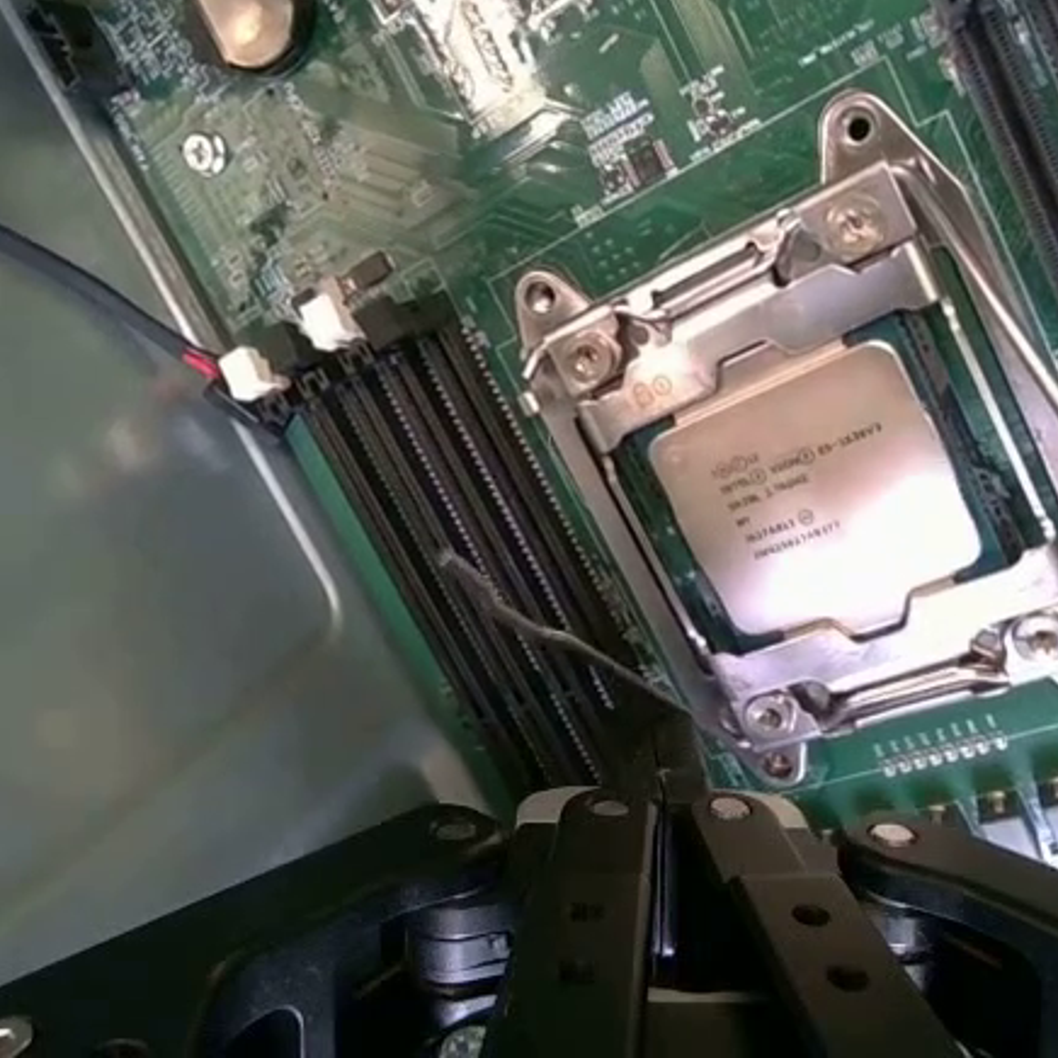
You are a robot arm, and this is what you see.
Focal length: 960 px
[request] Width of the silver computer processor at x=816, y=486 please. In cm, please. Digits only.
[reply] 4.3
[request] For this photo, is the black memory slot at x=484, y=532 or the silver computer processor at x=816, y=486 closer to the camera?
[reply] silver computer processor
